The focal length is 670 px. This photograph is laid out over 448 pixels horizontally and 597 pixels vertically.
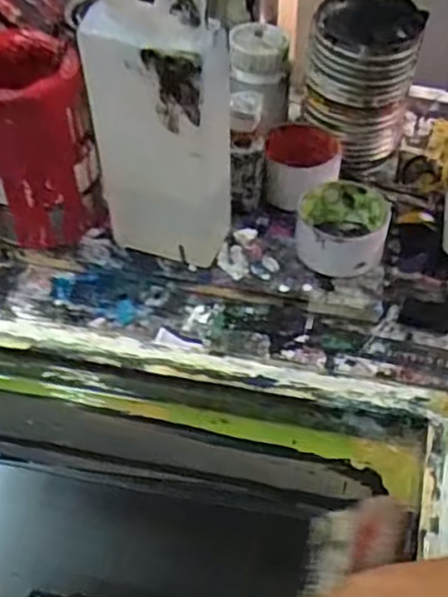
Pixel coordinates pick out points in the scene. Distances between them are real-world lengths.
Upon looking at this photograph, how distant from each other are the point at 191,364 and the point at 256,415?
0.209 ft

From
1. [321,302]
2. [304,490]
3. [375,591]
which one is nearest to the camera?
[375,591]

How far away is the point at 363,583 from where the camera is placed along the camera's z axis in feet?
1.07

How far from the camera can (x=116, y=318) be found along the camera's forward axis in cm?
60.1

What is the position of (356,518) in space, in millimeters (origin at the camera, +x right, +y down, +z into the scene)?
(85, 140, 404)

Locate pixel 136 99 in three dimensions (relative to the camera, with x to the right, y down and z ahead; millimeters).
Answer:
(-61, -141, 520)

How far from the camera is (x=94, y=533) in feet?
1.49

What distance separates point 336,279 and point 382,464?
18.8 cm

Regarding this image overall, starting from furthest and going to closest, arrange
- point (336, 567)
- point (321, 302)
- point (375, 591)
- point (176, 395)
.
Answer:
point (321, 302) → point (176, 395) → point (336, 567) → point (375, 591)

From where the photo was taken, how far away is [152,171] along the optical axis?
22.39 inches

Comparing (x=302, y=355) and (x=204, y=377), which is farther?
(x=302, y=355)

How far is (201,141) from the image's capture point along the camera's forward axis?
20.91 inches

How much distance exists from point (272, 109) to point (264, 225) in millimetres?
155

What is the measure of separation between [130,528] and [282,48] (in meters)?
0.48

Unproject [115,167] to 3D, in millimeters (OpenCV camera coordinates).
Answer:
(-86, -102, 573)

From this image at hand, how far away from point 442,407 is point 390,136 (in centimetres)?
33.8

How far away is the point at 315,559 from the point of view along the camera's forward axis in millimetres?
407

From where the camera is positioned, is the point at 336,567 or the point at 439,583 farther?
the point at 336,567

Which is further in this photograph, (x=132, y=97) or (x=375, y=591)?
(x=132, y=97)

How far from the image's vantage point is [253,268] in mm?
623

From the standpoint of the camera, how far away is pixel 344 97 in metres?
0.67

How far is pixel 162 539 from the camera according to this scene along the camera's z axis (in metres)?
0.45

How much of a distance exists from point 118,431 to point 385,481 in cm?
20.9
